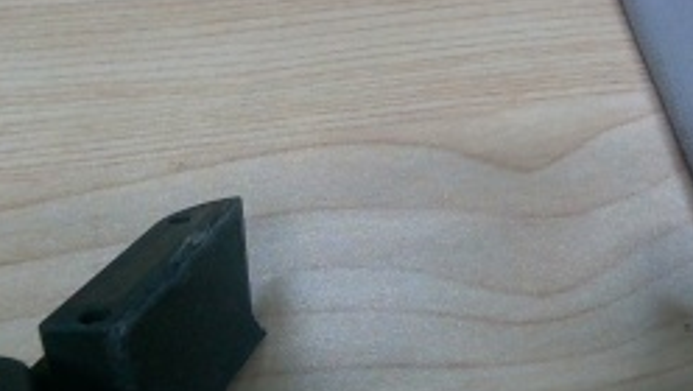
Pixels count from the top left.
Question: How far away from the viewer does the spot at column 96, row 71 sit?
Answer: Estimated at 0.138 m.

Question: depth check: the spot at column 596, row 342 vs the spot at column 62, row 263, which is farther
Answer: The spot at column 62, row 263, it's more distant.

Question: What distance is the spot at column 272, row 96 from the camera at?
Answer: Around 0.129 m.

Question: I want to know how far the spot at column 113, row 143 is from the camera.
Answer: It's about 0.128 m away.

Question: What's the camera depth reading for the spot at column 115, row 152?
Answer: 0.127 m or so.

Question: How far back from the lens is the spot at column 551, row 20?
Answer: Maybe 0.130 m.

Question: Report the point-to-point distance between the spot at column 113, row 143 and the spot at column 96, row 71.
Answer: It comes to 0.020 m.

